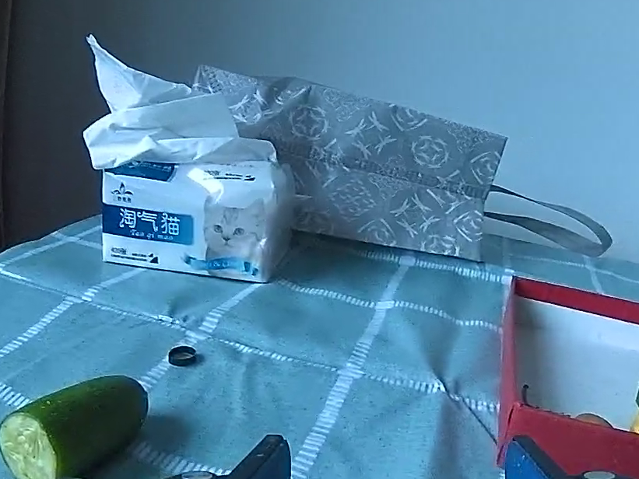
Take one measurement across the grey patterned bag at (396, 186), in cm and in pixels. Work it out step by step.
Physical size ≈ 12.2 cm
Edges: (381, 244), (416, 110)
Size in pixels = √((416 - 381)² + (244 - 110)²) = 138 px
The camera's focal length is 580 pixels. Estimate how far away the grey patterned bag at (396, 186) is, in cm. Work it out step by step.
Distance = focal length · physical size / size in pixels = 580 · 12.2 / 138 = 51.3 cm
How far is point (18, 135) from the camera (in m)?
0.847
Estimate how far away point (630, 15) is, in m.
0.687
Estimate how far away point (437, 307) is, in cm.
41.8
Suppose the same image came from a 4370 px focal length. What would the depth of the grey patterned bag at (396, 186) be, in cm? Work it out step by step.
Distance = focal length · physical size / size in pixels = 4370 · 12.2 / 138 = 386.3 cm
